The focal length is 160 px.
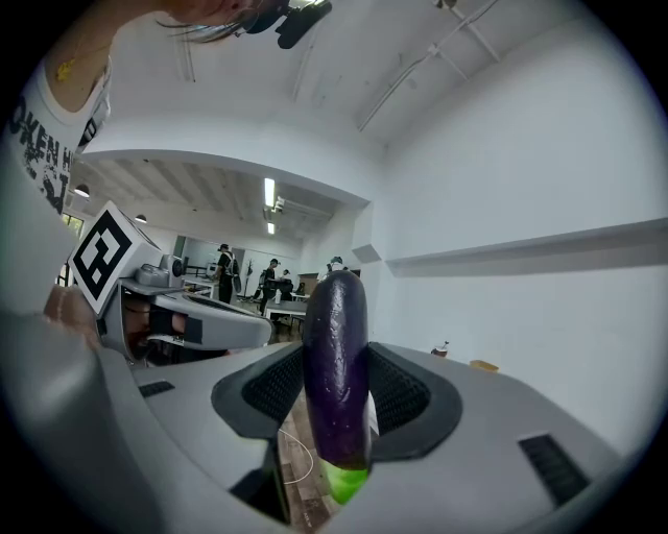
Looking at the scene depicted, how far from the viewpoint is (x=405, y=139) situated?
1569mm

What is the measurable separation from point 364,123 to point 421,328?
2.52 metres

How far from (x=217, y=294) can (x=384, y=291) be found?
4.13 m

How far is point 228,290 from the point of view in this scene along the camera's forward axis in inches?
143.86

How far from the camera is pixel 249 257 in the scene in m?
5.73

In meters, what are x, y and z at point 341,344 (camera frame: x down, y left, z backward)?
(0.050, -0.003, -0.093)

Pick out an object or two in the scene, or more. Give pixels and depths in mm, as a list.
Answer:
- dark purple eggplant (337, 365): 89 mm

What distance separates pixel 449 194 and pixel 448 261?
1.728 ft

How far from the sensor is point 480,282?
2.735 ft

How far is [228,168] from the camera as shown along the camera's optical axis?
1.37m

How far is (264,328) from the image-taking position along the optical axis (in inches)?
5.21

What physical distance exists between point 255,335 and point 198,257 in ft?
22.63

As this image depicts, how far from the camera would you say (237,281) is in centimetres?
388.9

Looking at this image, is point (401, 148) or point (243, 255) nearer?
point (401, 148)

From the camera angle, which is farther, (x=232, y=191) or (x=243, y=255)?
(x=243, y=255)

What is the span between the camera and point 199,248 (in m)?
4.82

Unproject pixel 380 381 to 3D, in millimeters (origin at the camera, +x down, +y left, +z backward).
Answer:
(72, -27, -83)

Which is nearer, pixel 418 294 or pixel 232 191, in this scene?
pixel 418 294
